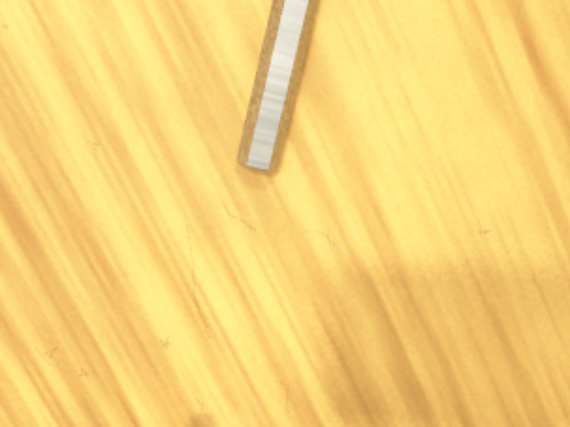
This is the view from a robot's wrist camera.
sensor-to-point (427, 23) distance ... 18.6cm.
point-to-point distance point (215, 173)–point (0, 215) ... 4.6cm.
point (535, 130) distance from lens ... 19.2cm.
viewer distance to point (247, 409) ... 19.8cm.
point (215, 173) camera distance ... 18.8cm.
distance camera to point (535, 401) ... 20.3cm.
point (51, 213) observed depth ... 18.7cm.
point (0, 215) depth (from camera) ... 18.6cm.
